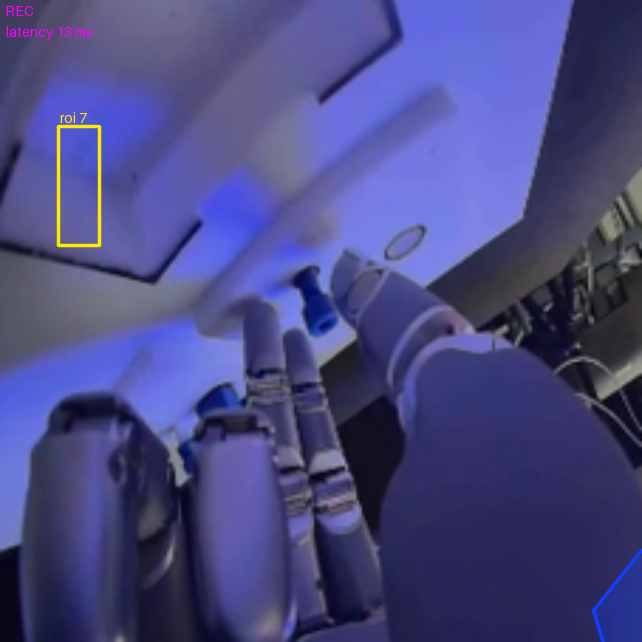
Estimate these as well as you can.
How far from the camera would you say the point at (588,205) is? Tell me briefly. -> 11.4 inches, roughly.
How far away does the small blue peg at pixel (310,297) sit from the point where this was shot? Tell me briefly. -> Around 5.3 inches.
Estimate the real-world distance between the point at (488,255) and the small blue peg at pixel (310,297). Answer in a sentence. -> I get 8.0 inches.
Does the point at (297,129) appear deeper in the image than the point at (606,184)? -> no
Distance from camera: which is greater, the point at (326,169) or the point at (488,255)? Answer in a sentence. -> The point at (488,255) is farther.
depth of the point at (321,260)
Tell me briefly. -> 5.5 inches from the camera.
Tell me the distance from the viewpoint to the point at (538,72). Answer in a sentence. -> I'd estimate 4.2 inches.
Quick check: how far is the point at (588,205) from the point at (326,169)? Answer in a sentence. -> They're about 12.9 inches apart.
